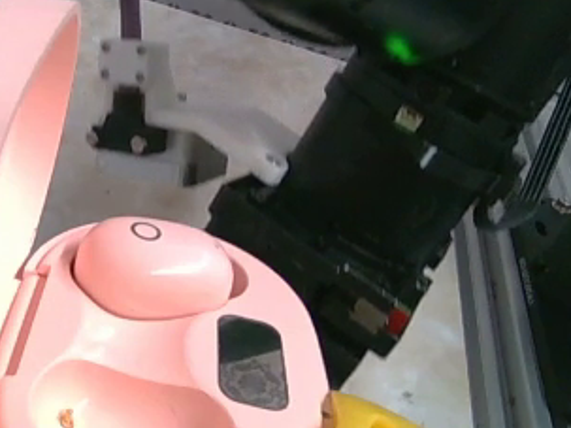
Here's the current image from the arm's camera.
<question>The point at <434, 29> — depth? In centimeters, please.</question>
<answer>It's roughly 18 cm from the lens.</answer>
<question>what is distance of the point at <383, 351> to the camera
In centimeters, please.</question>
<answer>Close to 23 cm.</answer>
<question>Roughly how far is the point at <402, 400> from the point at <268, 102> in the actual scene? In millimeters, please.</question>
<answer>My estimate is 265 mm.</answer>
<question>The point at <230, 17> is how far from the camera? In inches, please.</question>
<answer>Roughly 29 in.</answer>
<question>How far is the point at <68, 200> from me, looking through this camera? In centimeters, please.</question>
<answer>40 cm or so.</answer>
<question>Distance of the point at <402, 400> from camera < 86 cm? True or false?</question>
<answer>true</answer>
